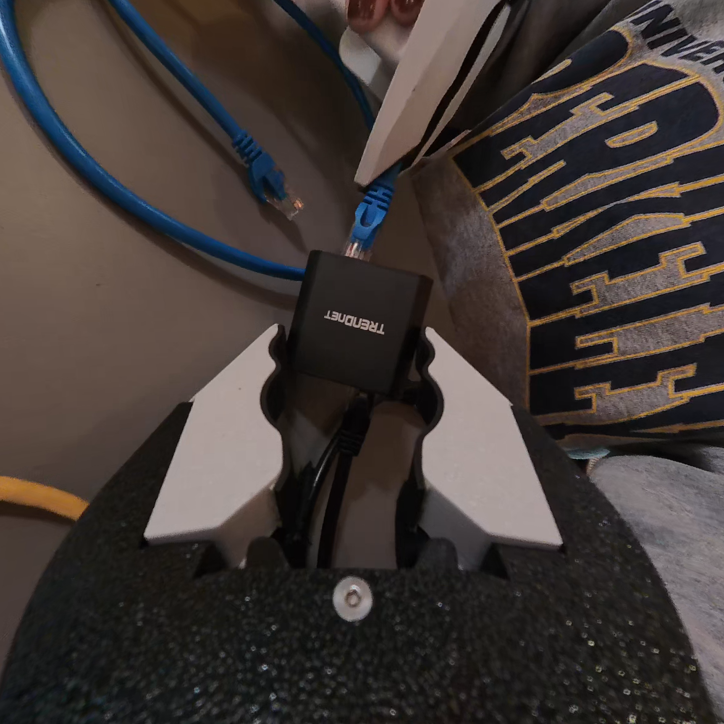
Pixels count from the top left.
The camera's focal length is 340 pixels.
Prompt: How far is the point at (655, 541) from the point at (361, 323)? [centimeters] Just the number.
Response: 25.4

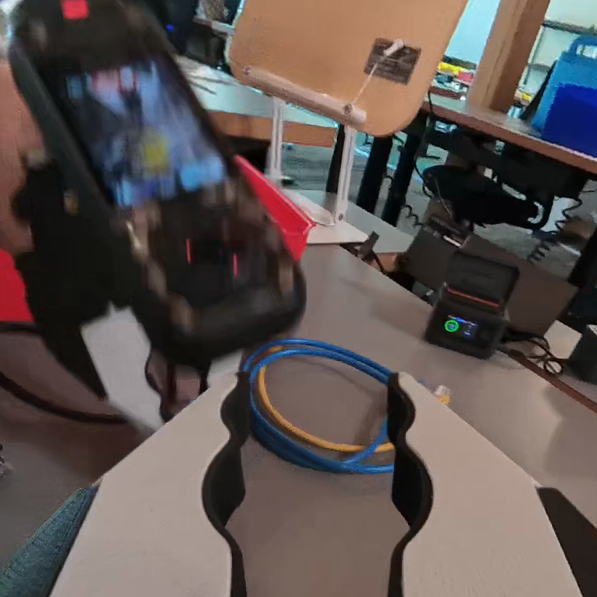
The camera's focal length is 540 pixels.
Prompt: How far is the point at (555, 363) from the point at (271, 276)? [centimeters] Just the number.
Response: 54.9

